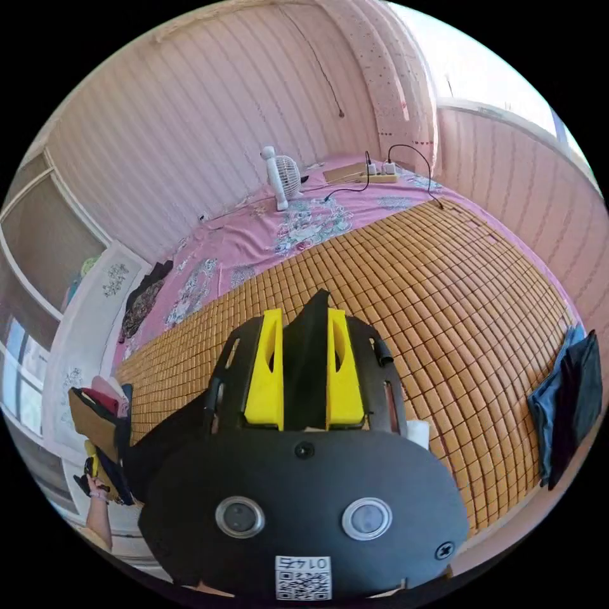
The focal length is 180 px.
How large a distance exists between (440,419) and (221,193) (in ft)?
6.280

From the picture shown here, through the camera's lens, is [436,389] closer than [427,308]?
Yes

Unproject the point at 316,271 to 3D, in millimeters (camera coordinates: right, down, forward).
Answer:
(31, -114, 509)

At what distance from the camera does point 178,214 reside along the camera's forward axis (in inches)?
50.38

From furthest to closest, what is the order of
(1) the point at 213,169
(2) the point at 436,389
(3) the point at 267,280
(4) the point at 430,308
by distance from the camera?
(1) the point at 213,169, (3) the point at 267,280, (4) the point at 430,308, (2) the point at 436,389

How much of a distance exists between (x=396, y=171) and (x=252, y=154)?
1173 mm

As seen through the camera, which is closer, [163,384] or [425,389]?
[425,389]

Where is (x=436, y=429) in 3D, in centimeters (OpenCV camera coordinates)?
(22.0, 20.0, 20.9)

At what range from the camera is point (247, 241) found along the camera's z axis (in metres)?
0.789

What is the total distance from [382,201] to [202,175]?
1.490 metres

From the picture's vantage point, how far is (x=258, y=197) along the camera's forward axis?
1163 millimetres

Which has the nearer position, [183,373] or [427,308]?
[427,308]

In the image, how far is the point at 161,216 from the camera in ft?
4.005

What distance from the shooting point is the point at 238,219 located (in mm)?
1034

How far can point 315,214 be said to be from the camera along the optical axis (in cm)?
70.2

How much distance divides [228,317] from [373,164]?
0.954 metres

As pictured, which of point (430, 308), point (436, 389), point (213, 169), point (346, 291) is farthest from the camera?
point (213, 169)

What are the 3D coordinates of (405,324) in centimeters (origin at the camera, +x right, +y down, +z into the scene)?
(20.4, 2.9, 33.3)

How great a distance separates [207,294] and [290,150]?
1.444 metres

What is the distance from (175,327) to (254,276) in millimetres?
447

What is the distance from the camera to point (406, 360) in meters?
0.296

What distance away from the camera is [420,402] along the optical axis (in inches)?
9.71

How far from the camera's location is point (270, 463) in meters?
0.040
